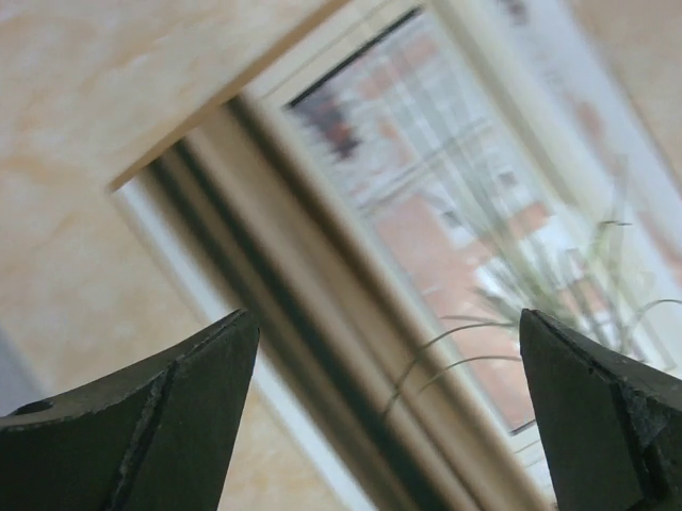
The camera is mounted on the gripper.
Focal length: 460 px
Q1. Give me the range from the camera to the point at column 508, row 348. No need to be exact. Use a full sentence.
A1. From where the picture was taken, the point at column 508, row 348 is about 30 centimetres away.

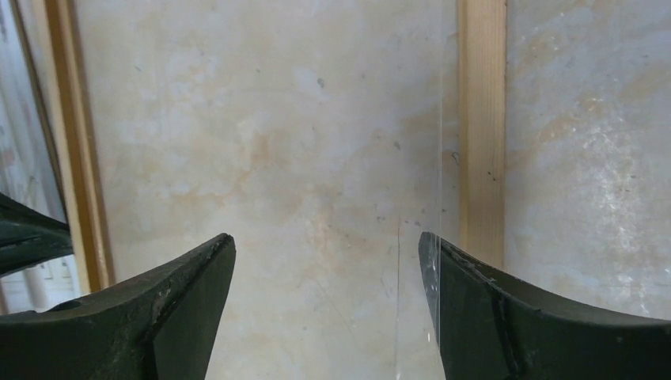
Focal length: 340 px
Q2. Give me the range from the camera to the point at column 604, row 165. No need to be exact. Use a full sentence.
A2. From where the picture was taken, the point at column 604, row 165 is about 14 centimetres away.

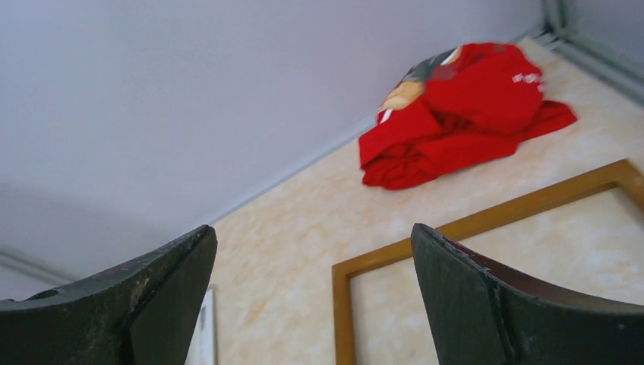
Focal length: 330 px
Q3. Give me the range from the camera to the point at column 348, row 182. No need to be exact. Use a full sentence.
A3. From where the picture was taken, the point at column 348, row 182 is about 54 centimetres away.

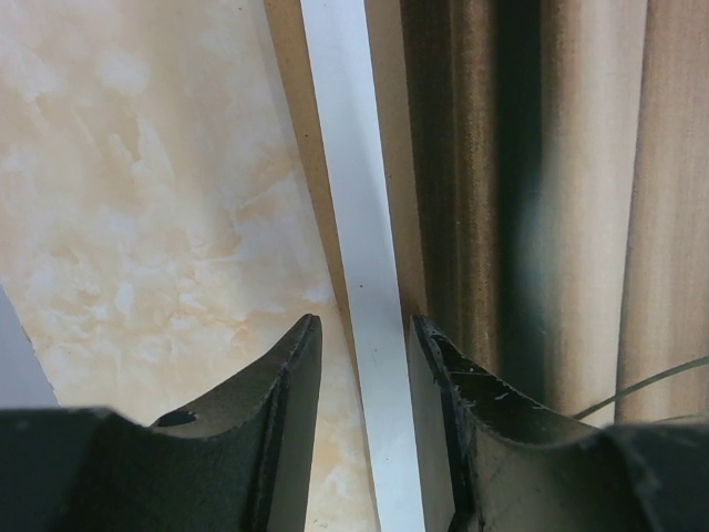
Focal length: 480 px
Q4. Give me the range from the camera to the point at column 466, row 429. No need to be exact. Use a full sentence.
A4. From where the picture was taken, the point at column 466, row 429 is about 7 centimetres away.

